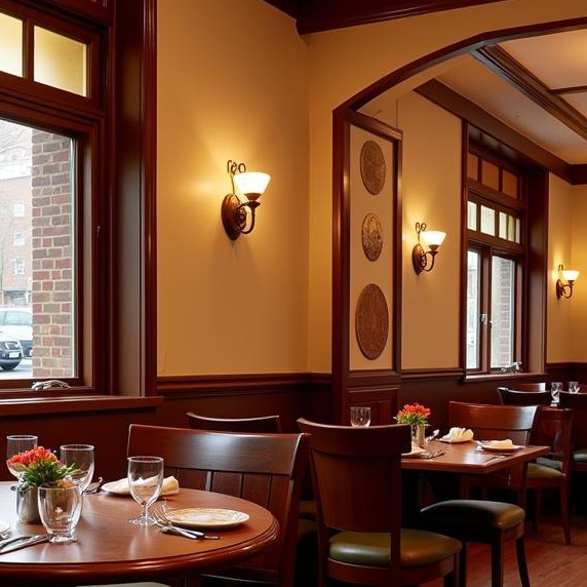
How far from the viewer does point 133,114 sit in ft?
13.6

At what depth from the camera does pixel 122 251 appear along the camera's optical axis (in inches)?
163

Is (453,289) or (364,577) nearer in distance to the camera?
(364,577)

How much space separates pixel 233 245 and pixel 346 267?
866mm

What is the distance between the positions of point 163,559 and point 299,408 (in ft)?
11.7

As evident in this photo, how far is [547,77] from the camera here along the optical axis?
7.09 meters

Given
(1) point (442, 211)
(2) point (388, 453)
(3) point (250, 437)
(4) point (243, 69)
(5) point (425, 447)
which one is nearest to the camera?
(3) point (250, 437)

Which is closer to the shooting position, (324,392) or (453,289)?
(324,392)

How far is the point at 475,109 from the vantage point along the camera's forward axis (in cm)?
759

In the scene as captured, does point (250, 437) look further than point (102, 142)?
No

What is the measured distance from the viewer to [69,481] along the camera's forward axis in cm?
199

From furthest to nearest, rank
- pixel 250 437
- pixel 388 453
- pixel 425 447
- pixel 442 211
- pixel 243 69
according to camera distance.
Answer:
1. pixel 442 211
2. pixel 243 69
3. pixel 425 447
4. pixel 388 453
5. pixel 250 437

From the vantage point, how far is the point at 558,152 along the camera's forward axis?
31.1 ft

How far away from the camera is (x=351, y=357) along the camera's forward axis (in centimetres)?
550

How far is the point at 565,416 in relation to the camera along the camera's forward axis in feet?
19.7

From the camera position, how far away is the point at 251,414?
16.0 ft

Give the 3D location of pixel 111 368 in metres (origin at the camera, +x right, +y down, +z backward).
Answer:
(-0.80, 0.33, -4.12)

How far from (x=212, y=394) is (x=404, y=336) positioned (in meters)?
2.26

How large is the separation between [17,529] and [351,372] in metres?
3.55

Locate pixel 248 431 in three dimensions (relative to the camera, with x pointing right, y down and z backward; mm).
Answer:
(-179, 553, -3779)

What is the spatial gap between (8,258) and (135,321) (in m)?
0.62

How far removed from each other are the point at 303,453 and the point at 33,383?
5.39 ft

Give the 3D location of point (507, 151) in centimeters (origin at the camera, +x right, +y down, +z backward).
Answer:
(186, -123, -852)
